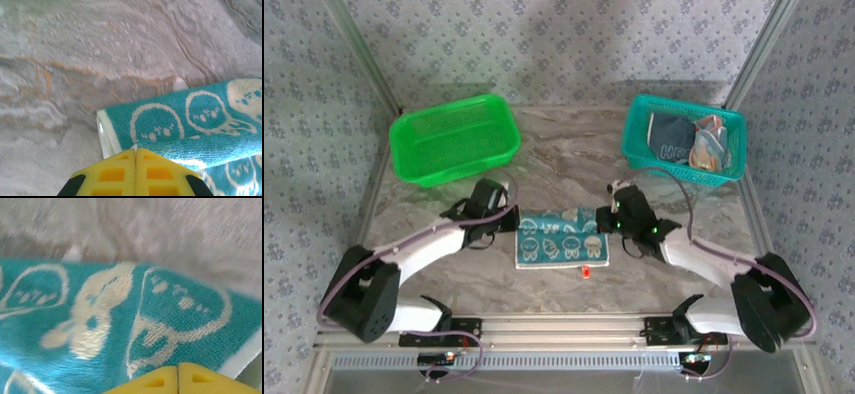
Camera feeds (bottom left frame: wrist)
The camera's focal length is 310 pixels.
Camera distance of the teal towel at x=79, y=303, in centimeters? Number only.
Answer: 18.3
camera to pixel x=124, y=291 distance pls
Report lengths in centimeters. Number only.
Answer: 16.4
Which sits closer to the camera, pixel x=81, y=207 or pixel x=260, y=202, in this frame?
Answer: pixel x=260, y=202
Pixel x=202, y=326 is how far from the camera, in centimeters? Number only.
Answer: 11.9
How far is it from pixel x=202, y=326 over to the teal towel at x=79, y=303, in centimeters? Number only.
Answer: 8.6
Compute the norm of the vector from pixel x=260, y=202 to pixel x=177, y=287. Report lengths in centimeters. Number only.
Answer: 8.7
